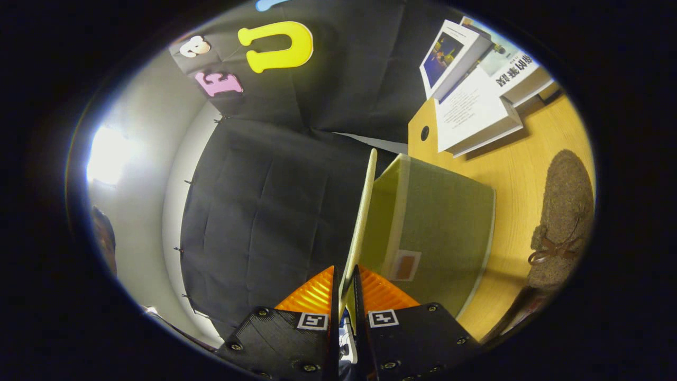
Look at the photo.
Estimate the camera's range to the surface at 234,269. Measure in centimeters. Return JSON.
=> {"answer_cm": 85.7}
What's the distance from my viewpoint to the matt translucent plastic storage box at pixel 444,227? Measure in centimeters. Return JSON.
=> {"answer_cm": 16.7}
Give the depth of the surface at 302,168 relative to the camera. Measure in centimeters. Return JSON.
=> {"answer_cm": 97.7}
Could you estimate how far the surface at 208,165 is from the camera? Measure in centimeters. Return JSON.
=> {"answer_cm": 97.9}
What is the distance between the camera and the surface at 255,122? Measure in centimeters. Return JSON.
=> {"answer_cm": 103.2}
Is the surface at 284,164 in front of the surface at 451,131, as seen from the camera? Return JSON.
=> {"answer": false}
